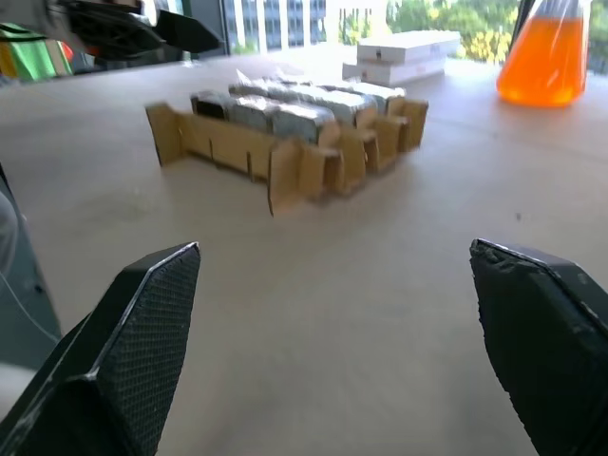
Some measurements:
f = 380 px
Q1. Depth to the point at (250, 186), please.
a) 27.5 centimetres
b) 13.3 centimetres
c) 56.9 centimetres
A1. a

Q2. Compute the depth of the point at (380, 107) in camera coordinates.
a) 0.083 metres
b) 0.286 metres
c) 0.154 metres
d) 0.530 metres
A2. b

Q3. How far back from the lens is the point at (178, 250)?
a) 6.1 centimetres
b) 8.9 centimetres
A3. b

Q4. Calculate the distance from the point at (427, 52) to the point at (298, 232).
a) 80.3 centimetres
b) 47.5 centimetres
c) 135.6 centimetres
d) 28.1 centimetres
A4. b

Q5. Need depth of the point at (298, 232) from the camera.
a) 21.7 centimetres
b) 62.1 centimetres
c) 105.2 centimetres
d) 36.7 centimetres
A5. a

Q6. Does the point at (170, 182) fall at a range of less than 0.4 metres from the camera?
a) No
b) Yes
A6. b

